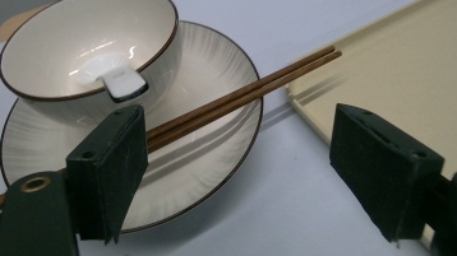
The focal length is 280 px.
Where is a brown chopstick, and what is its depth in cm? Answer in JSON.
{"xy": [171, 130], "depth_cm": 16.7}
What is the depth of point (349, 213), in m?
0.165
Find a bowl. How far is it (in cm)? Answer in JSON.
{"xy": [104, 32], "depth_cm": 22.1}
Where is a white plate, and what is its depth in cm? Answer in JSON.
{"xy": [193, 166], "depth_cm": 18.6}
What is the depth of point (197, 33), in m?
0.240
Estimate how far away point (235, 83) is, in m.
0.215
